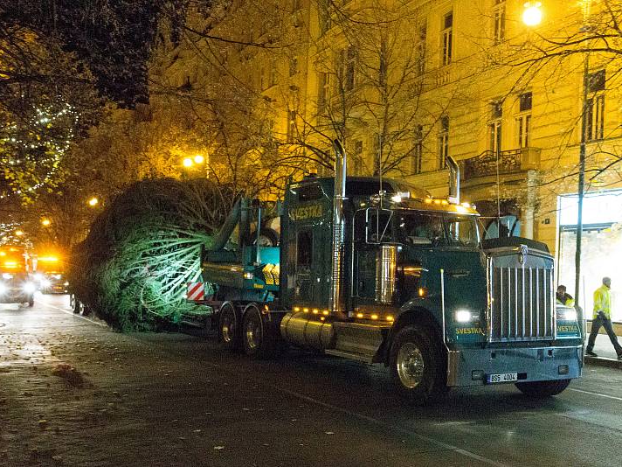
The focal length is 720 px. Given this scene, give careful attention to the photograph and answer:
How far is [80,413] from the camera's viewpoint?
8704mm

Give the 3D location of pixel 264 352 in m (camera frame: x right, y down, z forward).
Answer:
(-0.91, 2.31, 13.96)

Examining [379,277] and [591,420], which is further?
[379,277]

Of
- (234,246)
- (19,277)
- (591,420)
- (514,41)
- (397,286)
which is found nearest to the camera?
(591,420)

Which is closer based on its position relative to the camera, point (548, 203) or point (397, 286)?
point (397, 286)

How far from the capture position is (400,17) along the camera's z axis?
2141 cm

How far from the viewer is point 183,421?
26.9ft

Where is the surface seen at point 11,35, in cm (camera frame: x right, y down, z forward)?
(-470, -311, 1126)

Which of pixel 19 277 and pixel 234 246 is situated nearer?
pixel 234 246

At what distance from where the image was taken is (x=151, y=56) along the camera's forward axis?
10.9 m

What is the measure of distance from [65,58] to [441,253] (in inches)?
343

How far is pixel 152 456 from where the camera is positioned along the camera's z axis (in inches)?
264

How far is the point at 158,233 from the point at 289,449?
1270 centimetres

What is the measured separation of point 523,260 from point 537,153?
13.5 m

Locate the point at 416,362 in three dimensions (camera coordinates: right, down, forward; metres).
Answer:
(1.43, 1.75, 9.82)

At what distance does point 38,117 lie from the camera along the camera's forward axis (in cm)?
1609

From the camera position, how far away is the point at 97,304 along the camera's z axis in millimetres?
19438

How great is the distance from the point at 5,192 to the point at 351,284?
929 inches

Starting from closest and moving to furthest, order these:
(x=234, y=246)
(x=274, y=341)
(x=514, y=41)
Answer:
1. (x=274, y=341)
2. (x=234, y=246)
3. (x=514, y=41)

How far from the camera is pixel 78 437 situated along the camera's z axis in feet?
24.5

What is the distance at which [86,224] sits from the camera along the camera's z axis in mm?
53133

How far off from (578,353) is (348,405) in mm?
3454

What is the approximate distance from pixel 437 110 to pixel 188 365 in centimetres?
1648
